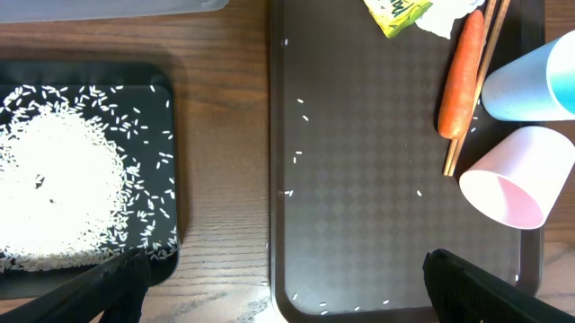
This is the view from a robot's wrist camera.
Prompt: Checking alignment with the carrot at x=455, y=110: does the arm go left or right?
Response: right

Prompt: Where does the cup at x=504, y=175 sit laterally compared with the fingertips, in centimeters? Number only. Count right as positive.
Response: +19.0

Prompt: Tool tip moves 10 cm along its heading. Still short of the cup at x=504, y=175 afterwards? Reply YES or NO.
Response: YES.

Prompt: Tell me how much farther the gripper must advance to line up with the carrot at x=455, y=110. [centimeters] Number only.
Response: 21.1

